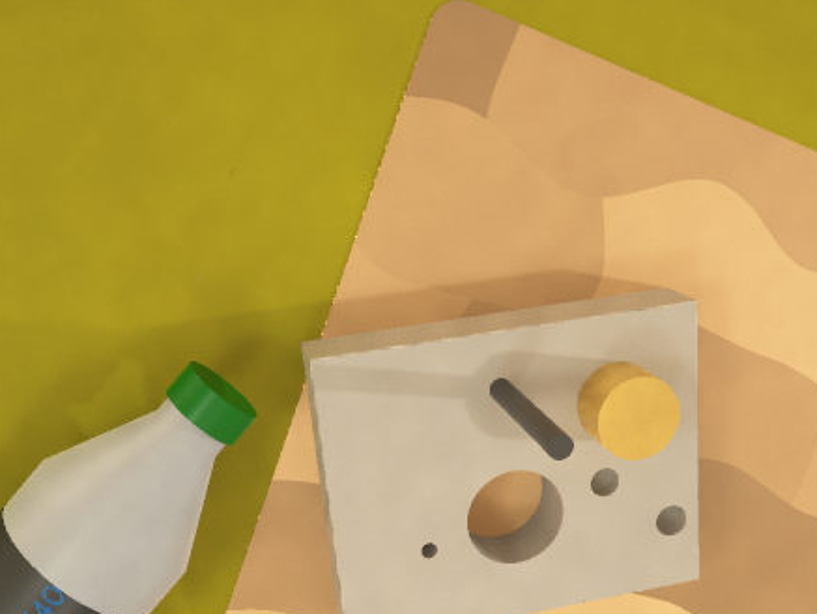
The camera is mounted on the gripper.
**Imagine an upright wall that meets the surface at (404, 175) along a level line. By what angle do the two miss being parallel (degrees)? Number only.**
90

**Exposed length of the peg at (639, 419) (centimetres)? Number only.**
2

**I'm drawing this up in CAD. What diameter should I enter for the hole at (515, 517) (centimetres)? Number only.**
4

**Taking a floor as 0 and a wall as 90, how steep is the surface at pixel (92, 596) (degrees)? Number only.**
8

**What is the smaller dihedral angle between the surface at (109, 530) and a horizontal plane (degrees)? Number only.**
27

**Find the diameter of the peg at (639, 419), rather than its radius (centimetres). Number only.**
3

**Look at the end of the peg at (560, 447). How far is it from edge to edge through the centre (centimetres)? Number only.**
1

